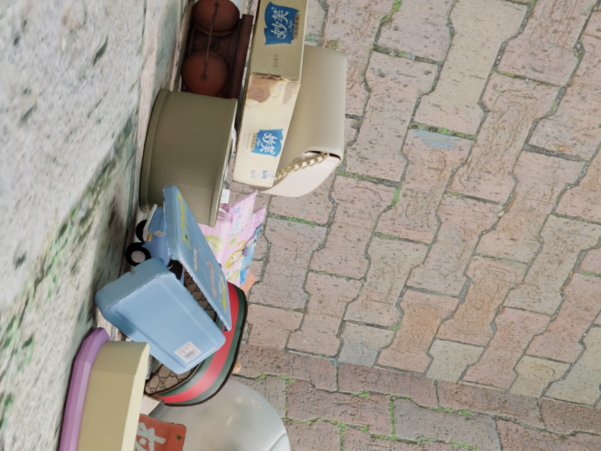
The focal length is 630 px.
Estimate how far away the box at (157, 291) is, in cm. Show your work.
Endpoints: (186, 200), (106, 320)
Actual size: about 12.3 cm
Size in pixels = sqrt((186 - 106)^2 + (320 - 200)^2) = 144 px
Depth = focal length * actual size / size in pixels = 630 * 12.3 / 144 = 53.8 cm
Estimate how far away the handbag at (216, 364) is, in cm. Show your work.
Endpoints: (228, 282), (182, 406)
Actual size: about 14.7 cm
Size in pixels = sqrt((228 - 182)^2 + (406 - 282)^2) = 132 px
Depth = focal length * actual size / size in pixels = 630 * 14.7 / 132 = 70.2 cm
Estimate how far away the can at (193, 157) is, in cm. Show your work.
Endpoints: (219, 97), (199, 223)
Actual size: about 12.6 cm
Size in pixels = sqrt((219 - 199)^2 + (223 - 97)^2) = 128 px
Depth = focal length * actual size / size in pixels = 630 * 12.6 / 128 = 62.0 cm
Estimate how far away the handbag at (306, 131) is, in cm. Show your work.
Endpoints: (342, 53), (285, 196)
Actual size: about 22.4 cm
Size in pixels = sqrt((342 - 285)^2 + (196 - 53)^2) = 154 px
Depth = focal length * actual size / size in pixels = 630 * 22.4 / 154 = 91.6 cm
